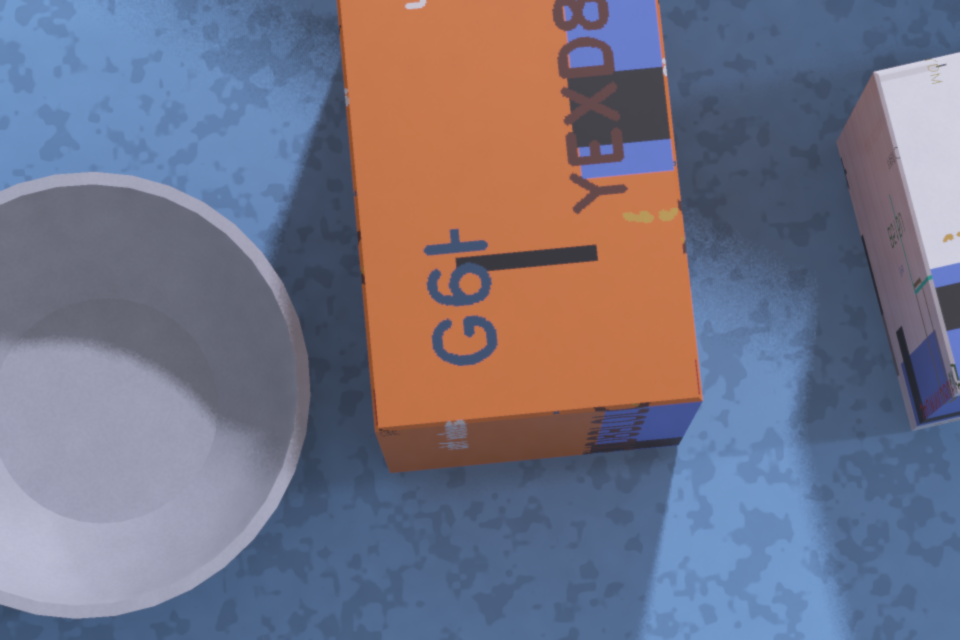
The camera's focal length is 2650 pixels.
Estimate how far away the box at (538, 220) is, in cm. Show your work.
Actual span ≈ 7.0 cm
Edges: (358, 237), (681, 207)
Span in pixels = sqrt((681 - 358)^2 + (237 - 207)^2) = 324 px
Depth = focal length * actual span / span in pixels = 2650 * 7.0 / 324 = 57.3 cm
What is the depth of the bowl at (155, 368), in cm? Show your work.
Actual span ≈ 9.9 cm
Edges: (155, 182), (155, 605)
Span in pixels = 605 - 182 = 423 px
Depth = focal length * actual span / span in pixels = 2650 * 9.9 / 423 = 62.0 cm
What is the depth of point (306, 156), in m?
0.658
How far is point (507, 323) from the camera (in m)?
0.569
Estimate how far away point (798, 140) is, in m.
0.657
